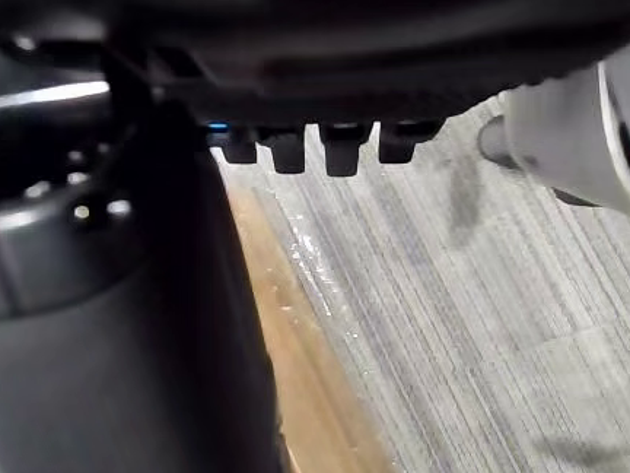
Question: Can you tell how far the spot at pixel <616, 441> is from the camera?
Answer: 60.4 centimeters

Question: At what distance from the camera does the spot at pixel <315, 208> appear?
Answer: 65.9 centimeters

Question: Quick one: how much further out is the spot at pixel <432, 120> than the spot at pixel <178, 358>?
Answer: 4.8 centimeters

